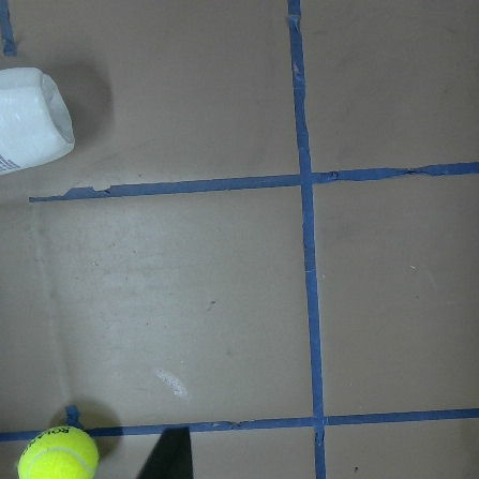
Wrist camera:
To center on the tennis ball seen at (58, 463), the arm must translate left.
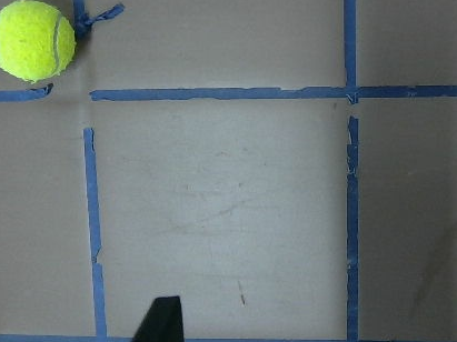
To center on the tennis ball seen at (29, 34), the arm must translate left.
